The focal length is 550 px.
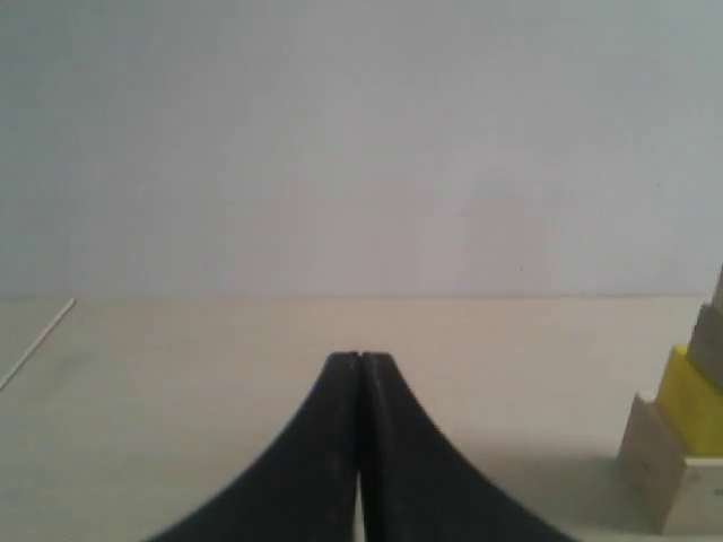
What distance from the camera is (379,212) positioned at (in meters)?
0.692

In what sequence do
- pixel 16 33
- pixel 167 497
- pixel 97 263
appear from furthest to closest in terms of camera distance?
pixel 97 263, pixel 16 33, pixel 167 497

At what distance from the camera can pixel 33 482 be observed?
18.65 inches

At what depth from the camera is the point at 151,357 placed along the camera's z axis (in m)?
0.633

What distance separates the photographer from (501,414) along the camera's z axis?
553 mm

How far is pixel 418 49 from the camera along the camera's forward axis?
0.603 m

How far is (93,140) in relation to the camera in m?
0.641

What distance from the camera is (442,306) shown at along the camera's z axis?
0.735 meters

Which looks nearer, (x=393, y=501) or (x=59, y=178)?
(x=393, y=501)

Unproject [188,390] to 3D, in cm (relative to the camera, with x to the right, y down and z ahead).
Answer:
(-17.8, 15.0, 58.2)

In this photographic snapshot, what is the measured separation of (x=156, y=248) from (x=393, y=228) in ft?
0.992

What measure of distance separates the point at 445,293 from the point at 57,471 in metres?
0.480

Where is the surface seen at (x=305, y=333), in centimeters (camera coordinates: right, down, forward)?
(-6.6, 10.7, 67.7)

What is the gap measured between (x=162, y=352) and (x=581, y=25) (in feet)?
1.918

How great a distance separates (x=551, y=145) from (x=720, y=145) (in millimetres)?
200

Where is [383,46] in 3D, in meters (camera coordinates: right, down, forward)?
(0.026, -0.214, 0.601)

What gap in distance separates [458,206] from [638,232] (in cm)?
23.6

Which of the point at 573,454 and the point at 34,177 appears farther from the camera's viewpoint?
the point at 34,177

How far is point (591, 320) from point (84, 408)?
0.591 metres

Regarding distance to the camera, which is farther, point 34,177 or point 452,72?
point 34,177

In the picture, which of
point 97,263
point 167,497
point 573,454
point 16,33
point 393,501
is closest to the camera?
point 393,501

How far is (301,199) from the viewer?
2.234ft

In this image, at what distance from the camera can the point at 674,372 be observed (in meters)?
0.425
